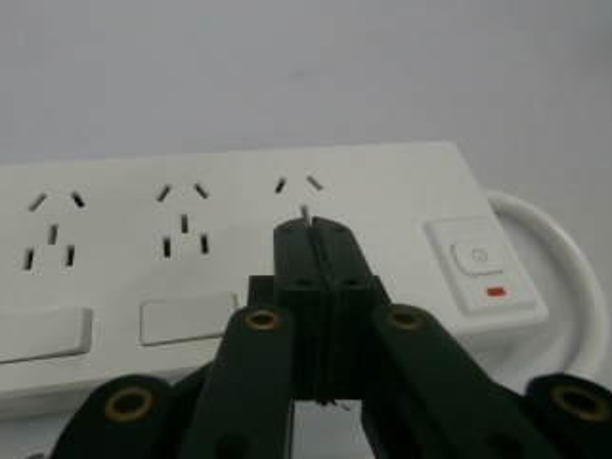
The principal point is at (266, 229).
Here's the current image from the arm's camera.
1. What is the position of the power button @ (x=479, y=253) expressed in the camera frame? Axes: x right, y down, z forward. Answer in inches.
3.0, 0.3, 5.9
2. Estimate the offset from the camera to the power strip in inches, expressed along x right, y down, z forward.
-2.5, 0.5, 5.2
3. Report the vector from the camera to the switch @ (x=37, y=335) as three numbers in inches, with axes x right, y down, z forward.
-2.6, 1.2, 4.7
